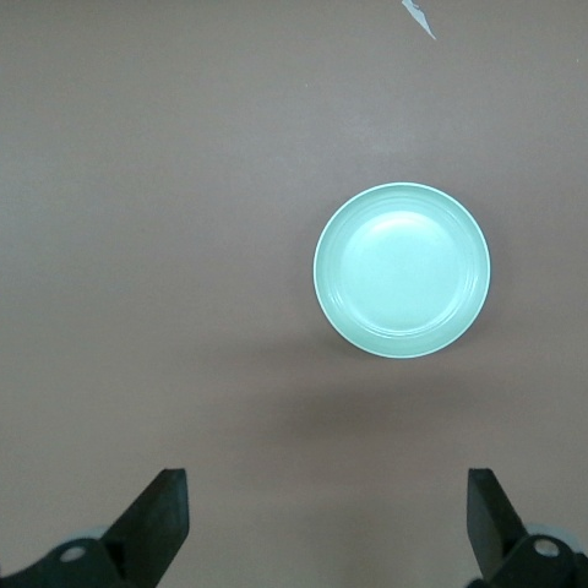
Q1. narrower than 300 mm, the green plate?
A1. Yes

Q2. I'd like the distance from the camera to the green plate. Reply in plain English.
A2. It's roughly 550 mm from the lens.

